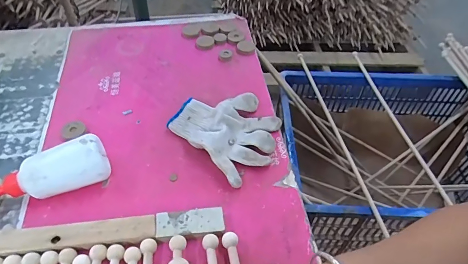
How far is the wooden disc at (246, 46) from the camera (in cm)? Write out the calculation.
Opposite edges: (236, 46), (255, 46)
True span ≈ 3.7 cm
Span in pixels = 255 − 236 = 19 px
Focal length ≈ 340 px
Distance from the camera = focal length × true span ÷ span in pixels = 340 × 3.7 ÷ 19 = 66.2 cm
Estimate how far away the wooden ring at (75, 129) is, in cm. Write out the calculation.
Opposite edges: (61, 135), (85, 125)
True span ≈ 3.9 cm
Span in pixels = √((85 − 61)² + (135 − 125)²) = 26 px
Distance from the camera = focal length × true span ÷ span in pixels = 340 × 3.9 ÷ 26 = 51.0 cm
